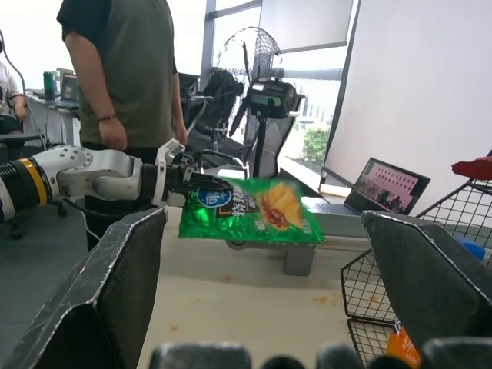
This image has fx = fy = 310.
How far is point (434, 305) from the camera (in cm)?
7.0
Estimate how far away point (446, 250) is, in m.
0.069
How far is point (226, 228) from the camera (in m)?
0.422
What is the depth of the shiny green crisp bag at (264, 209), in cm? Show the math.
Physical span ~ 19.1 cm
Opposite edges: (185, 206), (309, 212)
Apparent span = sqrt((309 - 185)**2 + (212 - 206)**2) = 124 px
Depth = focal length * physical span / apparent span = 310 * 19.1 / 124 = 47.8 cm
